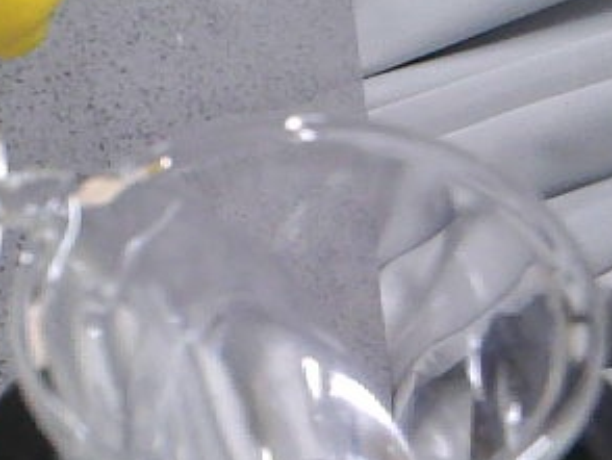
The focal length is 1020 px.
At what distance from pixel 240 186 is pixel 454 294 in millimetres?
26

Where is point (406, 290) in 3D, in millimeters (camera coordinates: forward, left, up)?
(112, -11, -6)

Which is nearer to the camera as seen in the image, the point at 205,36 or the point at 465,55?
the point at 205,36

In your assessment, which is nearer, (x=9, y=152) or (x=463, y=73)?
(x=9, y=152)

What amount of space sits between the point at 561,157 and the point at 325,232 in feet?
1.496

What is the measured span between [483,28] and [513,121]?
0.078m

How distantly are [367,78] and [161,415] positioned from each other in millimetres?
549

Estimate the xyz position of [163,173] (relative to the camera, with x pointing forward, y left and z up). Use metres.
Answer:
(0.092, 0.013, 0.005)

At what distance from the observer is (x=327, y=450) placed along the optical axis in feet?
0.320

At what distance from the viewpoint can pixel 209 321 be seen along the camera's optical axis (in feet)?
0.306

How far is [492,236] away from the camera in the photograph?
4.49 inches

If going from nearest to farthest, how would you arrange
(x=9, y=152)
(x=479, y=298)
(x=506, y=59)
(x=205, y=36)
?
(x=479, y=298) < (x=9, y=152) < (x=205, y=36) < (x=506, y=59)

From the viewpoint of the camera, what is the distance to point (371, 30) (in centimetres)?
62.2

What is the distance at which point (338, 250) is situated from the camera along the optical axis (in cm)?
11.0

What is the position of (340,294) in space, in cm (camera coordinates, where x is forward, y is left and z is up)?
(10.9, -0.4, -0.7)

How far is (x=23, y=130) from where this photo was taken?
0.339 meters

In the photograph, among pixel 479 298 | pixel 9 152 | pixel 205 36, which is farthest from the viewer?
pixel 205 36

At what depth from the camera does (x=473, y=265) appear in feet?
0.365

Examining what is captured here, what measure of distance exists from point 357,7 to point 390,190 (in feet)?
1.754

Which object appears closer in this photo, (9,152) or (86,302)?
(86,302)

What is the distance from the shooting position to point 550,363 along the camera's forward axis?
10.1 cm

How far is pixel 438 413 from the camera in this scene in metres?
0.099

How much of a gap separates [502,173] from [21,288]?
50.1cm
